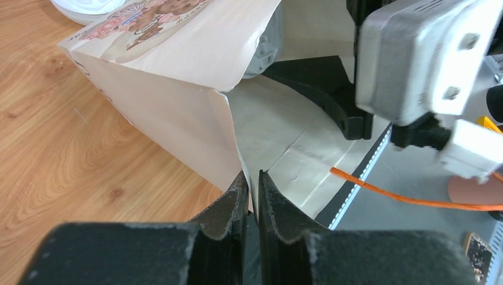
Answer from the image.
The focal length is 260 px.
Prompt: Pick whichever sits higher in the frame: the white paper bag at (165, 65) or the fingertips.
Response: The white paper bag at (165, 65)

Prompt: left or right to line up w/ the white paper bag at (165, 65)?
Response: Left

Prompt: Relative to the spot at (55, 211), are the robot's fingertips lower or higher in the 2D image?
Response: Higher

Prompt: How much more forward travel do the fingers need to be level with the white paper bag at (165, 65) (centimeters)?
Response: 4.4 centimeters

